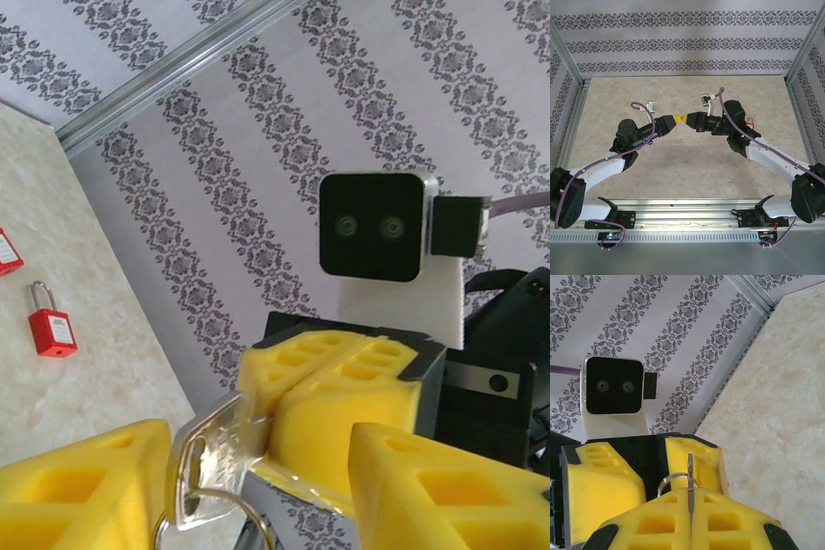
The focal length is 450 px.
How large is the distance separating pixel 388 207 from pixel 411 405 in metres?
0.084

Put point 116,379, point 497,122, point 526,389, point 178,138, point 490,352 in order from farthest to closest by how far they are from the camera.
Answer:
point 178,138 > point 497,122 > point 116,379 > point 490,352 > point 526,389

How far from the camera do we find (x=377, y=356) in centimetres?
13.4

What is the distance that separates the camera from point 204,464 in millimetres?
81

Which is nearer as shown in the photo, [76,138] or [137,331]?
[137,331]

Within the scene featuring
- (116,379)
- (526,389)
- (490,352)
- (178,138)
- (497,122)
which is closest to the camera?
(526,389)

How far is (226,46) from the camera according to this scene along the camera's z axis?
743mm

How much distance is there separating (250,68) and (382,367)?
72.6 centimetres

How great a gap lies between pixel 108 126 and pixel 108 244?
8.73 inches

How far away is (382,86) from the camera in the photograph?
714 millimetres

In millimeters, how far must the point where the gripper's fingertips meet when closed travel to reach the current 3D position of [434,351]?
71

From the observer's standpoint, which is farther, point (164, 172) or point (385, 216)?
point (164, 172)

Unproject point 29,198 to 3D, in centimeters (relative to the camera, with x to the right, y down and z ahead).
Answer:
(-32.0, -9.9, 57.2)

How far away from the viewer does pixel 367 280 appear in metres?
0.189

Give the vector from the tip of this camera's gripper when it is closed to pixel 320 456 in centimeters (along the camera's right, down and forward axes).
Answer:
(1.3, 0.6, 0.9)

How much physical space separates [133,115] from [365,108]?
0.395 m

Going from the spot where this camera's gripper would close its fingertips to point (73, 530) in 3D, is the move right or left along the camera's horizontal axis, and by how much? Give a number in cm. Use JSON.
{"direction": "left", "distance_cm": 2.2}

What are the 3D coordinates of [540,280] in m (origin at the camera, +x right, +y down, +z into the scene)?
(0.130, 0.003, 0.225)

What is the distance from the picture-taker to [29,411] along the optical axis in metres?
0.395

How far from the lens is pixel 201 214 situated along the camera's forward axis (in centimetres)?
76.1

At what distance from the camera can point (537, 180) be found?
678 millimetres

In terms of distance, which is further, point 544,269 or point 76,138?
point 76,138

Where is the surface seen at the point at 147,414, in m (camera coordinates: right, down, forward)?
(-0.164, 0.179, 0.571)

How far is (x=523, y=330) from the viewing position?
0.216 metres

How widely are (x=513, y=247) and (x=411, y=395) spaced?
0.660 meters

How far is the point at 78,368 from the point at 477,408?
17.40 inches

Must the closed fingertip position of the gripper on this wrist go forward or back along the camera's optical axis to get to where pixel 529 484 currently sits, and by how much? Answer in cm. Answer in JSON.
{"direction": "back", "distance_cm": 2.6}
